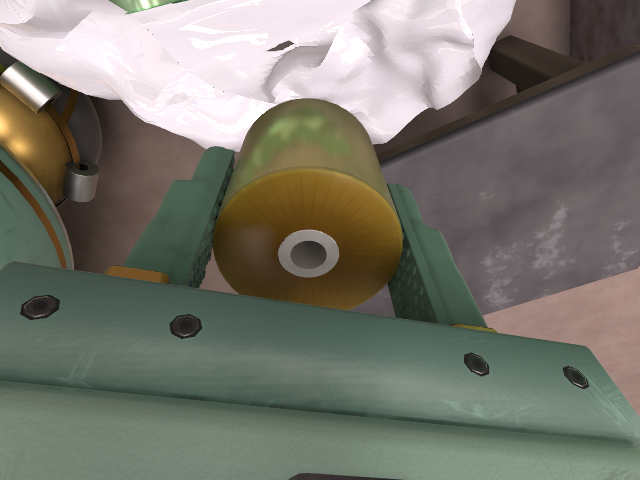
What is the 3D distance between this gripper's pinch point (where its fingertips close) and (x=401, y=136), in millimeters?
352

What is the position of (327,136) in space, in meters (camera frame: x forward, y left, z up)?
(0.119, -0.002, 0.033)

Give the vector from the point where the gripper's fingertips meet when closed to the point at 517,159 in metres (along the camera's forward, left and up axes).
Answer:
(0.132, -0.155, 0.040)

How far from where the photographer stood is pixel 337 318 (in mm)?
67

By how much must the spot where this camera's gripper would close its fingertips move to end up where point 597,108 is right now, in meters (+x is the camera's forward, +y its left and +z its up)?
(0.110, -0.200, 0.071)

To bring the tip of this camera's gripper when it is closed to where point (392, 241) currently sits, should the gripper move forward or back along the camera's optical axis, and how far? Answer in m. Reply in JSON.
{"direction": "back", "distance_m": 0.036}

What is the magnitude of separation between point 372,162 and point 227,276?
61 mm

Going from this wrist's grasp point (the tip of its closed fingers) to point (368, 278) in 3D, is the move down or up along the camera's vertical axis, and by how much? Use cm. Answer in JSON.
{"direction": "down", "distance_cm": 3.4}

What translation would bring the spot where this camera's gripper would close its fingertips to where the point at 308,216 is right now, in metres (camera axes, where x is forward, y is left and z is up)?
(-0.042, -0.001, -0.014)

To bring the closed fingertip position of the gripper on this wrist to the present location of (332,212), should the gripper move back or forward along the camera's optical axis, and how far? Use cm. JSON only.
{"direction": "back", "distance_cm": 4.3}

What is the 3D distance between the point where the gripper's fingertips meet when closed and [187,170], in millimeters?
383

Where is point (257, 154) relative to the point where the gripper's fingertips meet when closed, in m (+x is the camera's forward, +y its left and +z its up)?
(-0.035, 0.015, 0.006)

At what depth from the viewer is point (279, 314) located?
6.5 cm

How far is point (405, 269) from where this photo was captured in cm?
11.6

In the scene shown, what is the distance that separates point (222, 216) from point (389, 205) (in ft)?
0.159

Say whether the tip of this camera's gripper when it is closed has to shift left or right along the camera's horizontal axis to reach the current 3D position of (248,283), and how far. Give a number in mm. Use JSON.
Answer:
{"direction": "left", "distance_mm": 19}

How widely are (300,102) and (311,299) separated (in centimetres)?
7.6

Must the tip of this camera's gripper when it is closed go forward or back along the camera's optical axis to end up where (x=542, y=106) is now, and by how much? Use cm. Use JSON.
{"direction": "forward", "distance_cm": 10.8}

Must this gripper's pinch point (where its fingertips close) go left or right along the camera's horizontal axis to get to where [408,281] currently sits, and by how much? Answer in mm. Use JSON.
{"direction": "right", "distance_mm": 31}

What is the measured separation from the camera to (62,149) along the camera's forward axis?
34.1cm
